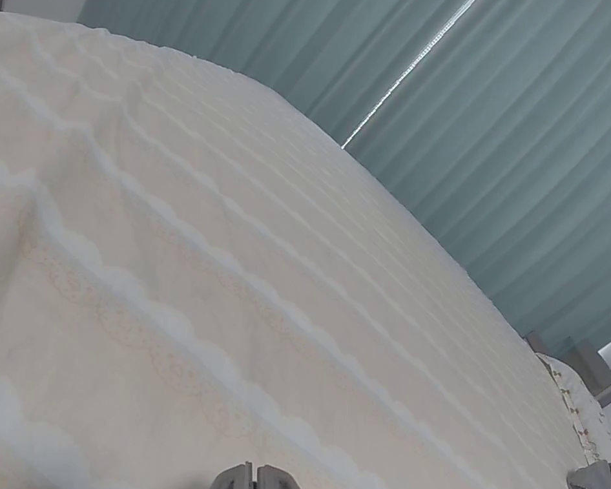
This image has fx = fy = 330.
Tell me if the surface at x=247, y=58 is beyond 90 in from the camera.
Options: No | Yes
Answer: No
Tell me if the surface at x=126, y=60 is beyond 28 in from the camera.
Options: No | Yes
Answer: No
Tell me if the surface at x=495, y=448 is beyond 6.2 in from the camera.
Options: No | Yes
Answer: Yes
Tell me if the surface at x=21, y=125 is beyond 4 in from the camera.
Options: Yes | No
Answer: Yes
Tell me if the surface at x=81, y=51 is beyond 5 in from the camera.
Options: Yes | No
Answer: Yes
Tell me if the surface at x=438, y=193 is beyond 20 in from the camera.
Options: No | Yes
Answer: Yes
